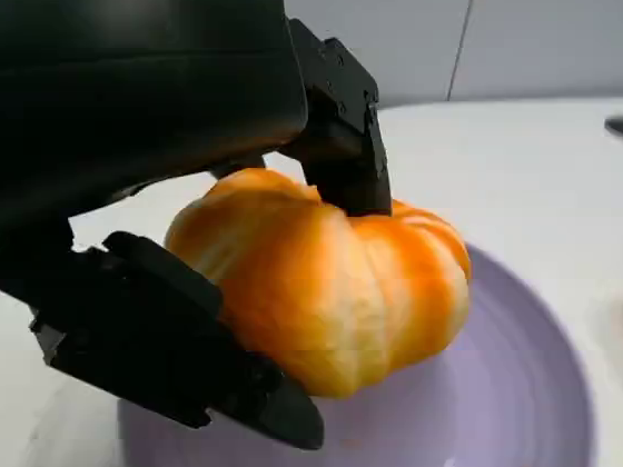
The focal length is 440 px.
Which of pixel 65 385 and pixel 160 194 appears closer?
pixel 65 385

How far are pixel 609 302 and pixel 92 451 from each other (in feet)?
0.863

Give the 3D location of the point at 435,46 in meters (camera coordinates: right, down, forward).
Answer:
(0.109, -0.165, 0.387)

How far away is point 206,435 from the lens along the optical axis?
179 millimetres

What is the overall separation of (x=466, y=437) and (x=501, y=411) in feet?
0.065

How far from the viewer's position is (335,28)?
1.221ft

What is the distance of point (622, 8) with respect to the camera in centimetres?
36.7

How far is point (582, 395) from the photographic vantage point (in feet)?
0.568

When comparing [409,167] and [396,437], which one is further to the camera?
[409,167]

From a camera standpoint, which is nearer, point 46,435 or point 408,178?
point 46,435

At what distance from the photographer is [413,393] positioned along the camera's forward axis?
0.193 m

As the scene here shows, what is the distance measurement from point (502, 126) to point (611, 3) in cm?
12.9

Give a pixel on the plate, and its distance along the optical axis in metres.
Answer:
[510,420], 0.178 metres

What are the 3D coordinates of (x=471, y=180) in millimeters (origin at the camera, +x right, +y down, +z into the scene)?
(118, -39, 323)

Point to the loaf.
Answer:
(330, 282)

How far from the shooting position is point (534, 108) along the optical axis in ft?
1.350

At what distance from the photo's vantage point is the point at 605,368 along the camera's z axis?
0.202 m

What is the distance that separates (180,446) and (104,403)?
48 mm

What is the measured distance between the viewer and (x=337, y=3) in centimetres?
35.9
